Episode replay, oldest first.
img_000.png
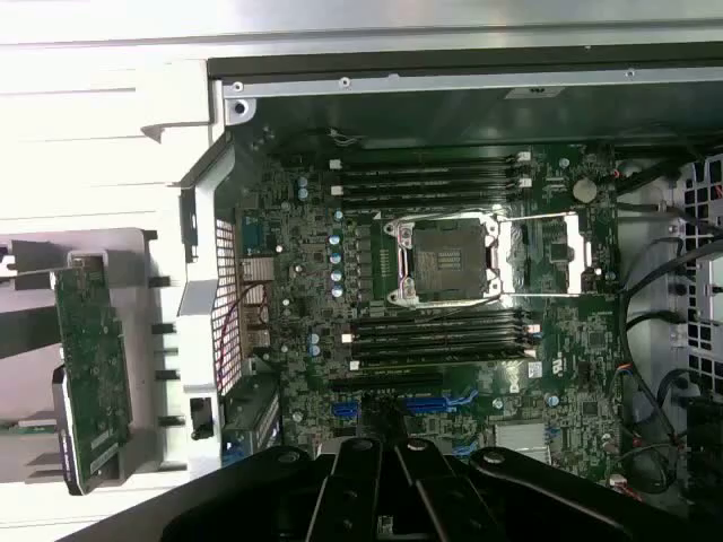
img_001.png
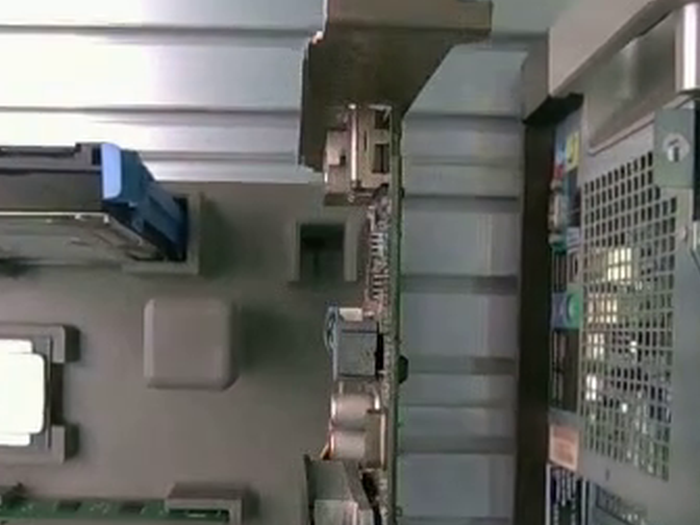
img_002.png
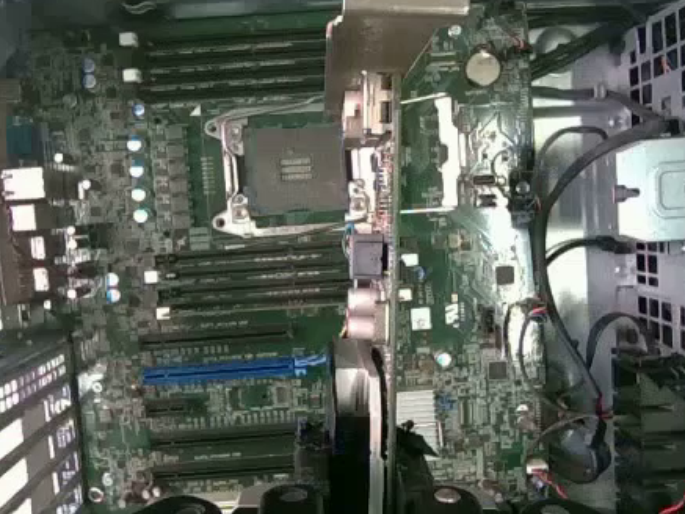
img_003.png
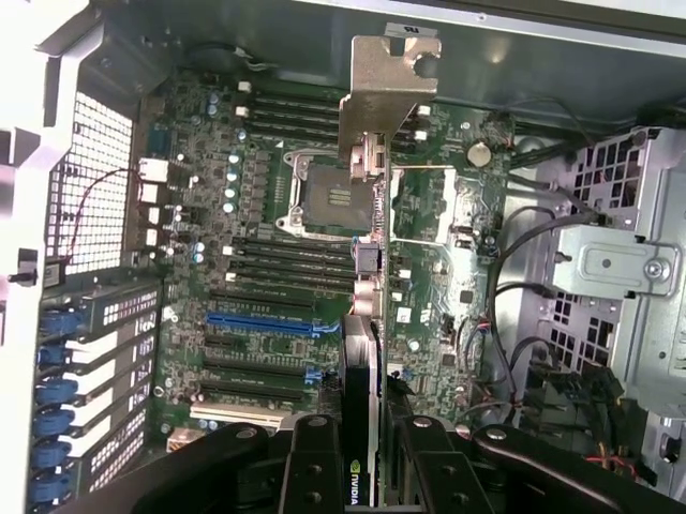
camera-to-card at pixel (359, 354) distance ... 5.4 inches
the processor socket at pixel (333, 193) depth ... 14.2 inches
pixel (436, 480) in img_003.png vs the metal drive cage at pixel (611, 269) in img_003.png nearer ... pixel (436, 480) in img_003.png
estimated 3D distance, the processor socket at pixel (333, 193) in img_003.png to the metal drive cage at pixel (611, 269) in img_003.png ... 8.5 inches
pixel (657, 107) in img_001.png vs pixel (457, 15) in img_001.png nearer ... pixel (457, 15) in img_001.png
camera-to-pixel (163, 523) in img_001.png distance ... 15.1 inches
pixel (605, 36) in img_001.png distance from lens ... 11.8 inches
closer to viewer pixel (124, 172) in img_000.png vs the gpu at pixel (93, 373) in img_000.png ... the gpu at pixel (93, 373) in img_000.png
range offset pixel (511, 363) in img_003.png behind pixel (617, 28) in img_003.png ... 6.1 inches
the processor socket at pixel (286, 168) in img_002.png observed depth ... 14.5 inches
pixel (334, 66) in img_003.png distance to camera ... 12.5 inches
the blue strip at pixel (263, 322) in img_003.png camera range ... 14.3 inches
